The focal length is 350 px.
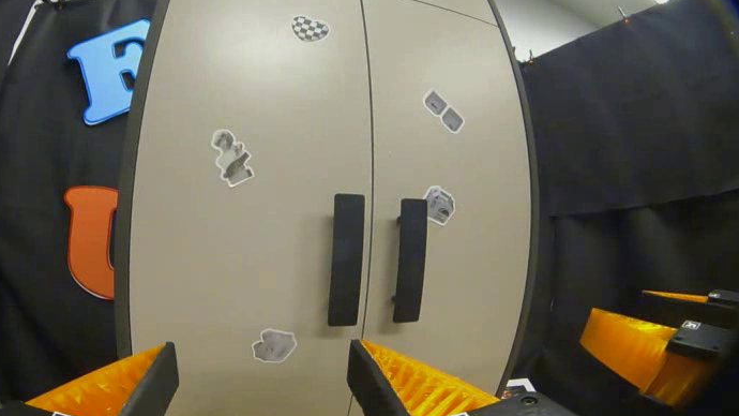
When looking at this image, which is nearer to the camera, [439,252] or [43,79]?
[439,252]

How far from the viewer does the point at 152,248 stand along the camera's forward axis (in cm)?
26.5

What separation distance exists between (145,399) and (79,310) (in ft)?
2.38

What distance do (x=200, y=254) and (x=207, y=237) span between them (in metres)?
0.02

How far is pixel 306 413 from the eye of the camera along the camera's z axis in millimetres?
316

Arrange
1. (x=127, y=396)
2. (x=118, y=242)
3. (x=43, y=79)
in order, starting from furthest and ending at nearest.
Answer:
(x=43, y=79) → (x=118, y=242) → (x=127, y=396)

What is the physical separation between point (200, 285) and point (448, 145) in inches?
12.36

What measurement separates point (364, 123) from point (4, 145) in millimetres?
818

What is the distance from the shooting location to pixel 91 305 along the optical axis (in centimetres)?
53.7

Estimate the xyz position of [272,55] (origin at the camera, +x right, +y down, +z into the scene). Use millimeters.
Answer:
(-94, -185, 320)

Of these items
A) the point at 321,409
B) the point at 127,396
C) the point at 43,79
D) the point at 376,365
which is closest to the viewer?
the point at 127,396

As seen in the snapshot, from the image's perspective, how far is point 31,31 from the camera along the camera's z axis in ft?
1.47

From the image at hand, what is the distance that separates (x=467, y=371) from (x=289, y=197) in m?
0.33

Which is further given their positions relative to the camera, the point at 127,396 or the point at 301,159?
the point at 301,159

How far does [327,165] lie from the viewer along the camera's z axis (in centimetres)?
33.2

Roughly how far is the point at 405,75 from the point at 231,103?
0.20m

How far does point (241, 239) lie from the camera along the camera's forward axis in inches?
11.75

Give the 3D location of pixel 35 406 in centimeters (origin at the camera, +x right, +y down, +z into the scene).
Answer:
(-9.2, 7.3, 4.7)

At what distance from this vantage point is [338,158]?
0.34m

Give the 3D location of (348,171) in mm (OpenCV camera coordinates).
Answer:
(-20, -42, 340)

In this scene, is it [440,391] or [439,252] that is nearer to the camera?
[440,391]

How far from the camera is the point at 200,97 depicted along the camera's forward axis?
0.29m

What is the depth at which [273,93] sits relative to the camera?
0.32 meters
